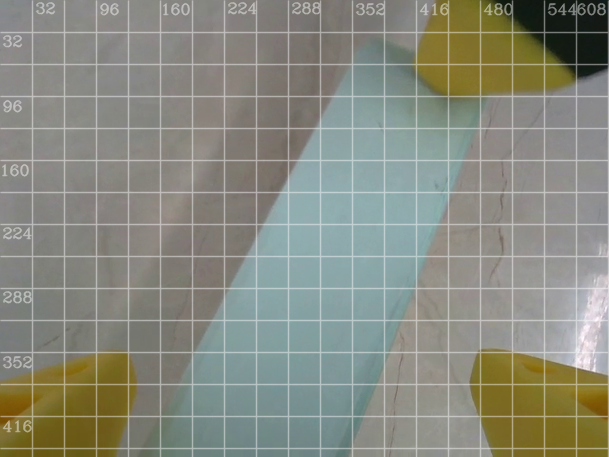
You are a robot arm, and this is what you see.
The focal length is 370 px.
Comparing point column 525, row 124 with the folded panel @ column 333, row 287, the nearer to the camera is the folded panel @ column 333, row 287.
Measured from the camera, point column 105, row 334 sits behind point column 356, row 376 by 118 millimetres.
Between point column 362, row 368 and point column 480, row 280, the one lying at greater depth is point column 480, row 280.
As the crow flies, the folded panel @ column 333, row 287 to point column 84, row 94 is 247 millimetres.
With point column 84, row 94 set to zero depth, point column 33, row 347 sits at -42 millimetres.
